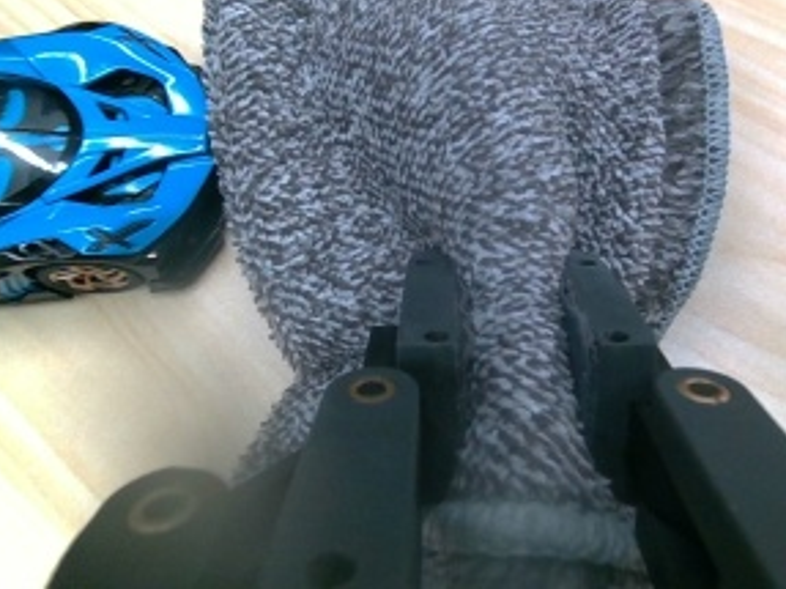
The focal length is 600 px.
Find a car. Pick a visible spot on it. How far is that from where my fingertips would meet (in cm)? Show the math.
Where the fingertips would meet: at (495, 305), depth: about 11.2 cm
Car: at (45, 187), depth: about 13.2 cm
Forward = object depth - fingertip depth = 13.2 - 11.2 = 2.0 cm
Right of the fingertips: about -9.9 cm
Down from the fingertips: about -2.5 cm
Total distance = sqrt(forward^2 + right^2 + down^2) = sqrt(2.0^2 + (-9.9)^2 + (-2.5)^2) = 10.4 cm
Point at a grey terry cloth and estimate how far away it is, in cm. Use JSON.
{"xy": [466, 94], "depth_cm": 10.1}
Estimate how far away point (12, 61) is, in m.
0.14
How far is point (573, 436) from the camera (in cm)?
8.0
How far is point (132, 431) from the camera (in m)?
0.14
